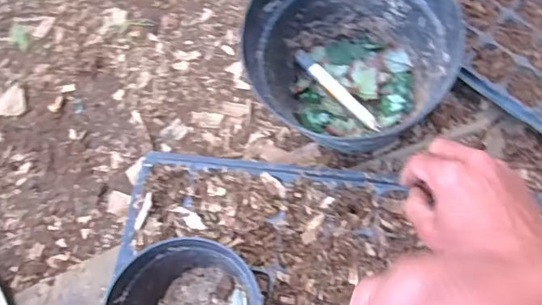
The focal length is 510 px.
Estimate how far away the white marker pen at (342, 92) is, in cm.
62.2
